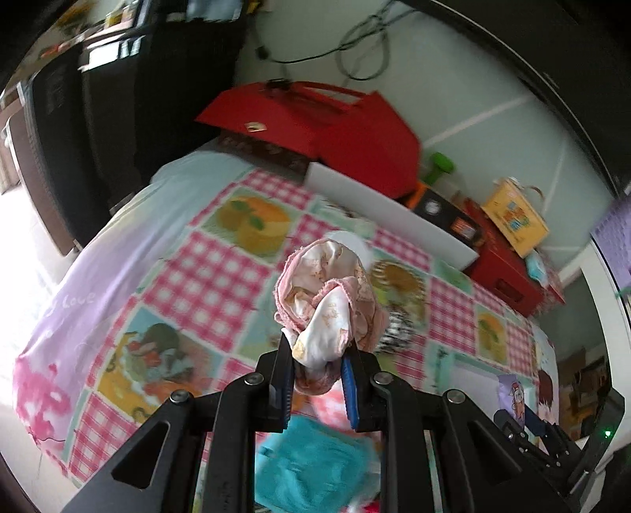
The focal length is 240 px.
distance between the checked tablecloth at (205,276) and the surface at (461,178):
29 in
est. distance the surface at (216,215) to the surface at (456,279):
17 in
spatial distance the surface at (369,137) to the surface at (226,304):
14 in
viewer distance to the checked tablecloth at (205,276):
11 in
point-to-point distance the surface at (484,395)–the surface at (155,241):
22 in
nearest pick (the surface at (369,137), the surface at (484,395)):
the surface at (484,395)
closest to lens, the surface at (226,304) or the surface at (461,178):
the surface at (226,304)
